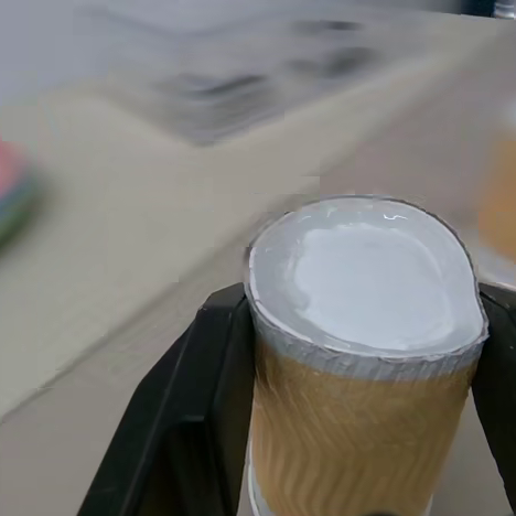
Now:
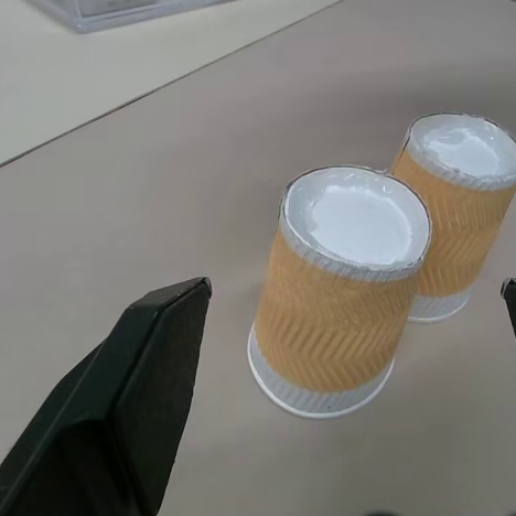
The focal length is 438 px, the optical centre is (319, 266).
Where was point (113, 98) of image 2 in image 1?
[237, 212]
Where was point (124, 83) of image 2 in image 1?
[246, 192]
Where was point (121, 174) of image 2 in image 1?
hidden
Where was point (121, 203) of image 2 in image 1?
hidden
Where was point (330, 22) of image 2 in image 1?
[449, 91]
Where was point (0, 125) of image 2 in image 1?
[132, 257]
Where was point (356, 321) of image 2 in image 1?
moved
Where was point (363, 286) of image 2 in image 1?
moved
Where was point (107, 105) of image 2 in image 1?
[232, 220]
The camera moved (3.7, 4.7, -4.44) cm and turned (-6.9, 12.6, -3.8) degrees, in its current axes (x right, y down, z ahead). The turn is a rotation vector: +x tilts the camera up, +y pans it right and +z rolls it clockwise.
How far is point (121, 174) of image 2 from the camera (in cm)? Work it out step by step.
In image 1: hidden, so can't triangulate
Estimated depth ≈ 27.1 cm
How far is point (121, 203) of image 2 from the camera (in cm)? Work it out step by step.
In image 1: hidden, so can't triangulate
Estimated depth ≈ 25.5 cm
